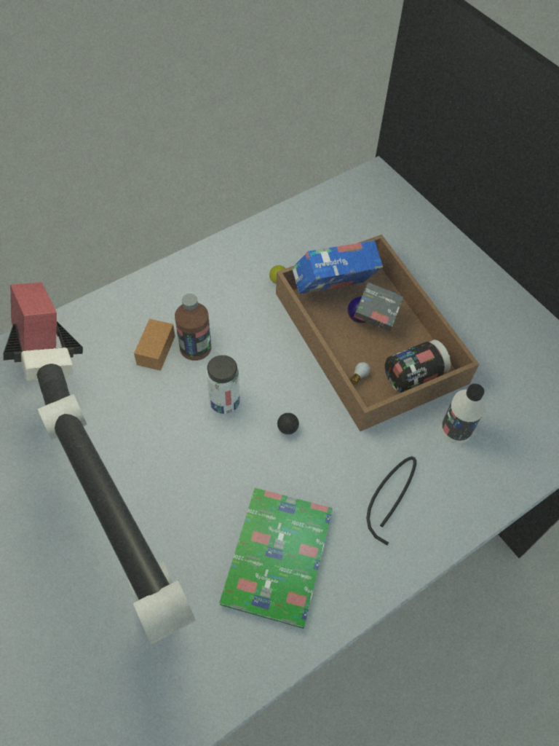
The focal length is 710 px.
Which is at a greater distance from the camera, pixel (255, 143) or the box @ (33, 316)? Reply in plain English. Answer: Of pixel (255, 143) and the box @ (33, 316), the one with the larger depth is pixel (255, 143).
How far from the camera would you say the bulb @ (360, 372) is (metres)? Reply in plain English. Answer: The bulb @ (360, 372) sits 1.43 m from the camera.
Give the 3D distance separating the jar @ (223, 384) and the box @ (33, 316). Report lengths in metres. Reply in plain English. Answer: The box @ (33, 316) lies at a distance from the jar @ (223, 384) of about 0.36 m.
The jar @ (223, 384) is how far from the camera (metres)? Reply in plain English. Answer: From the viewpoint of this photo, the jar @ (223, 384) is 1.31 m away.
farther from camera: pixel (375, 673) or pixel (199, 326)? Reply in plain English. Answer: In this photo, of pixel (375, 673) and pixel (199, 326), the more distant one is pixel (375, 673).
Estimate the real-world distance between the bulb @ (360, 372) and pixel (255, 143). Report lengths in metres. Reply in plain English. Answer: The 3D distance between the bulb @ (360, 372) and pixel (255, 143) comes to 2.08 m.
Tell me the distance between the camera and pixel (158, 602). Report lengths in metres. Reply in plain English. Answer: The image puts pixel (158, 602) at a depth of 0.86 m.
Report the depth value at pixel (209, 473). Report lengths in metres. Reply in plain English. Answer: Pixel (209, 473) has a depth from the camera of 1.33 m.
